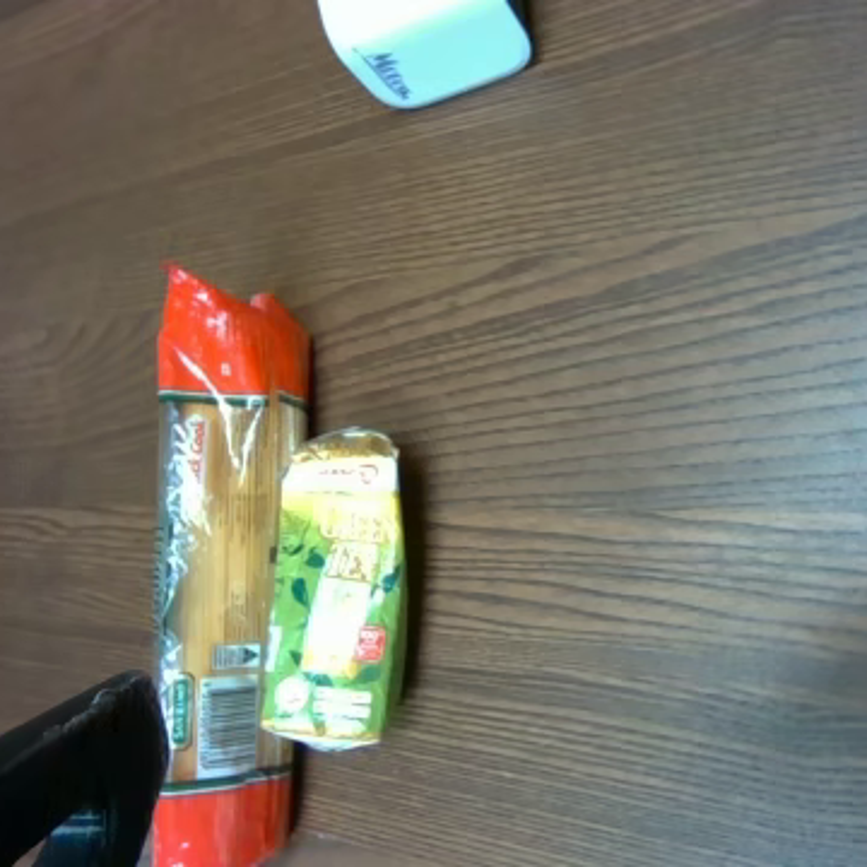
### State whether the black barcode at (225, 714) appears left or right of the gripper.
left

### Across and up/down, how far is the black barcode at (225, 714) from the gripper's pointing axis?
left: 143 mm and down: 193 mm

